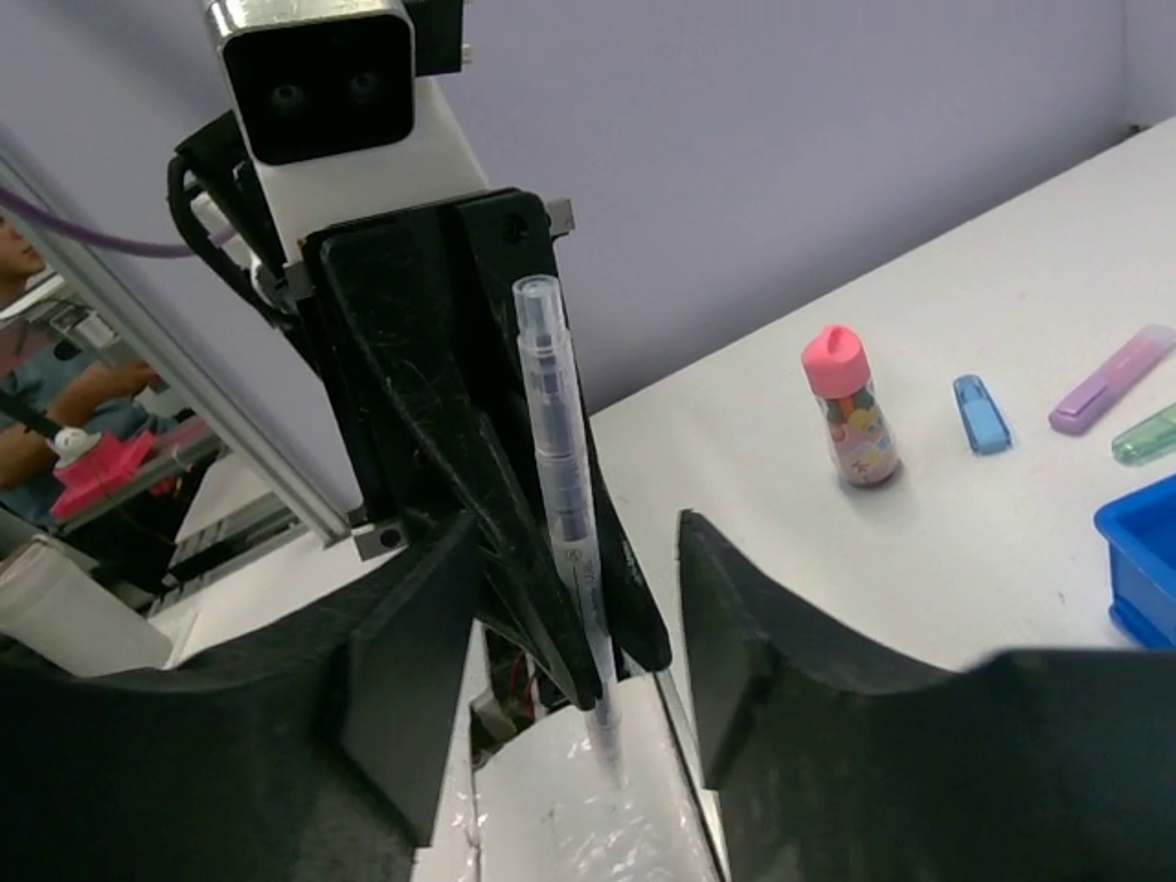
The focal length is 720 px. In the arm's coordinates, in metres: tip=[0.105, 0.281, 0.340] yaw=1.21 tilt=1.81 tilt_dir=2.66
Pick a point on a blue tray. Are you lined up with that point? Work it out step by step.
Blue tray: pixel (1136, 524)
Spot straight below the gripper: (575, 528)
Gap right in the picture: about 0.188 m
Gap up in the picture: about 0.160 m
Picture right, in the arm's axes = (cos(yaw), sin(yaw)) = (cos(1.21), sin(1.21)) = (0.353, 0.936)
Picture up, in the arm's axes = (-sin(yaw), cos(yaw)) = (-0.936, 0.353)
Move = gap right * picture right + gap up * picture up = 0.188 * (0.353, 0.936) + 0.160 * (-0.936, 0.353) = (-0.083, 0.232) m
New position = tip + move = (0.105, 0.281) + (-0.083, 0.232) = (0.022, 0.513) m
Length of the move = sqrt((-0.083)^2 + 0.232^2) = 0.246 m
Lined up (within 0.02 m)? 0.246 >= 0.02, so no
